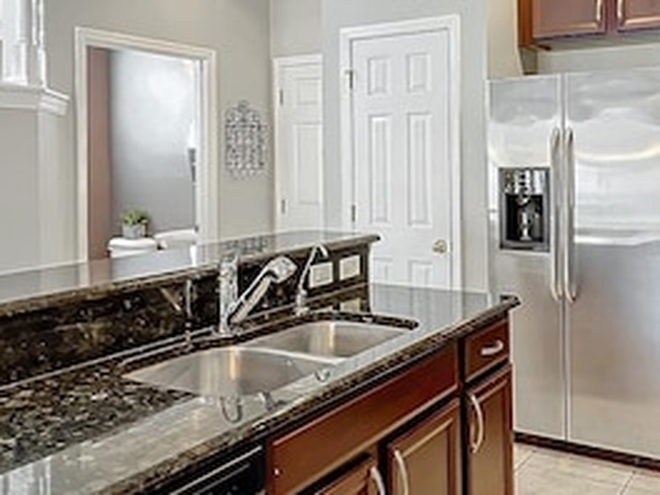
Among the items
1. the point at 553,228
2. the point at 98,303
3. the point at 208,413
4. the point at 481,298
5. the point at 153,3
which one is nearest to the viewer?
the point at 208,413

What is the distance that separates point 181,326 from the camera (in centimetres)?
214

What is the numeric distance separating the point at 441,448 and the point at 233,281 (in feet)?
2.49

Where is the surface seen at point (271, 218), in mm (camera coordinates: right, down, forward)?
(-420, -250, 5790)

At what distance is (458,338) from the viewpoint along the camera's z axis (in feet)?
7.23

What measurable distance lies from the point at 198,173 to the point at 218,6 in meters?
1.21

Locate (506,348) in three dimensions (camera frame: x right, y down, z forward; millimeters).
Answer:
(620, 342, 2521)

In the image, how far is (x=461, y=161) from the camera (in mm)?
3825

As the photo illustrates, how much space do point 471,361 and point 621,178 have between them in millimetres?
1445

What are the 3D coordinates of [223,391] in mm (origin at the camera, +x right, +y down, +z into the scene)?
(-270, 375, 2100)

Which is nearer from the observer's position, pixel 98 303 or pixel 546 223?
pixel 98 303

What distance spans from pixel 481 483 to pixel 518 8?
261 cm

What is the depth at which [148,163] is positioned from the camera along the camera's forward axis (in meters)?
6.96

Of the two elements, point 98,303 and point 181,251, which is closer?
point 98,303

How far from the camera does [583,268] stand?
3.39 meters

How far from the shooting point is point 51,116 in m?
4.19

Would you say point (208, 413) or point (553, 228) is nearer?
point (208, 413)

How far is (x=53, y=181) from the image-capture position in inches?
170

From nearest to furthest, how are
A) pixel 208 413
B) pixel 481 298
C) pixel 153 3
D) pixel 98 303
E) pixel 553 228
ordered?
pixel 208 413
pixel 98 303
pixel 481 298
pixel 553 228
pixel 153 3

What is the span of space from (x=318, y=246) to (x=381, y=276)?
1.70 metres

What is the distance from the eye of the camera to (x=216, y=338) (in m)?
2.14

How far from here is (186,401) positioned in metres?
1.64

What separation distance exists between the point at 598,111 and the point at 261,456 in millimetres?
2425
